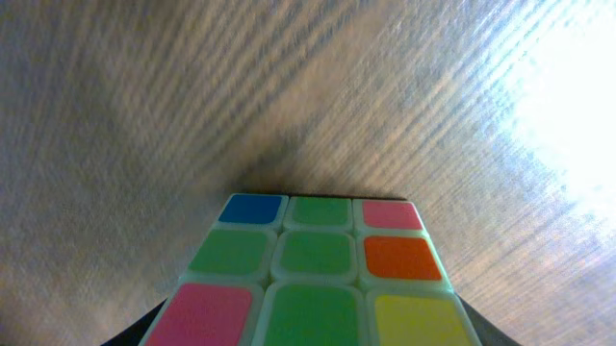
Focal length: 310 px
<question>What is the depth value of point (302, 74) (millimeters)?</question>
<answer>84 mm.</answer>
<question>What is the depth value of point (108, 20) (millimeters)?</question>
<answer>84 mm.</answer>
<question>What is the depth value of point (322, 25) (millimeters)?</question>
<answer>79 mm.</answer>
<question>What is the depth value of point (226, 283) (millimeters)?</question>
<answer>66 mm.</answer>
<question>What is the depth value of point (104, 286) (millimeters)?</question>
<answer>126 mm.</answer>
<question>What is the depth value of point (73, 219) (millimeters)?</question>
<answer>114 mm.</answer>
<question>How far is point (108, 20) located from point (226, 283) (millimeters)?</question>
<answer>77 mm.</answer>
